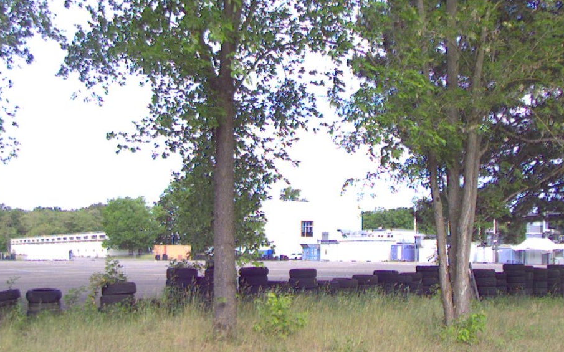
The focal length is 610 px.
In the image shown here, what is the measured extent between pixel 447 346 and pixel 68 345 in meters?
4.56

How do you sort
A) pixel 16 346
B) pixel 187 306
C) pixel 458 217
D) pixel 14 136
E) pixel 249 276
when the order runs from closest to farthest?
pixel 16 346 < pixel 14 136 < pixel 458 217 < pixel 187 306 < pixel 249 276

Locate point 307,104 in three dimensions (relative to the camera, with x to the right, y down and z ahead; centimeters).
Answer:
(34, -94, 874)

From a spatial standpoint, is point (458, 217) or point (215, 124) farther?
point (458, 217)

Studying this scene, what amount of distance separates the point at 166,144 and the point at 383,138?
280 cm

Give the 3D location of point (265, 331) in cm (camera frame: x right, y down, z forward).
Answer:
(-22, 198, 799)

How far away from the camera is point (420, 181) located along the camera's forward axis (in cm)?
933

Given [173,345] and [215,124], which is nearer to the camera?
[173,345]

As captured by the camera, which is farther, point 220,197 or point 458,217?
point 458,217

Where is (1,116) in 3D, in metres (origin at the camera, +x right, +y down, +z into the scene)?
(-3.73, -0.77, 8.04)

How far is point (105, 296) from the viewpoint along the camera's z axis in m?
10.5

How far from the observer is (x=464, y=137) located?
9.08 meters

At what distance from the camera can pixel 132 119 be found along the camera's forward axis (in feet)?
25.2

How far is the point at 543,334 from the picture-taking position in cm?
892

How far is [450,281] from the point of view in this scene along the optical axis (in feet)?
30.1

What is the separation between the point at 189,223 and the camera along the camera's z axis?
11899mm

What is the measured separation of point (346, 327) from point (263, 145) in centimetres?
285

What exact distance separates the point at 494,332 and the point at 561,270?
13905 millimetres

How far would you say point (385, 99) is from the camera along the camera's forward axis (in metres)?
7.06

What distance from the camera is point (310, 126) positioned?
30.3ft

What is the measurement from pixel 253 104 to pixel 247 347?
3242 millimetres

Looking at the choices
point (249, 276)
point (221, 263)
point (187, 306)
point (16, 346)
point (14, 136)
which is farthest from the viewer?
point (249, 276)

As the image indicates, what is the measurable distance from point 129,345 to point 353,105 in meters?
3.72
